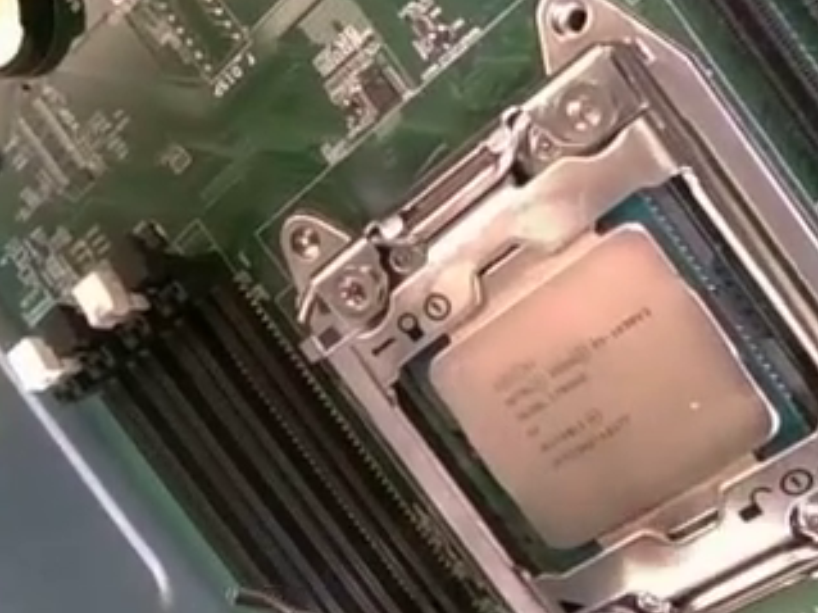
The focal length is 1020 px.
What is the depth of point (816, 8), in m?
0.131
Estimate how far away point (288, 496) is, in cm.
18.4
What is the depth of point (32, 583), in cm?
17.4
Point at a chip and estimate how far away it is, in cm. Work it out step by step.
Position in the image: (601, 393)
Opposite edges: (495, 476), (715, 321)
Span in pixels = sqrt((715 - 495)^2 + (476 - 321)^2) = 269 px
Actual span: about 4.2 cm
Distance = focal length * actual span / span in pixels = 1020 * 4.2 / 269 = 15.9 cm
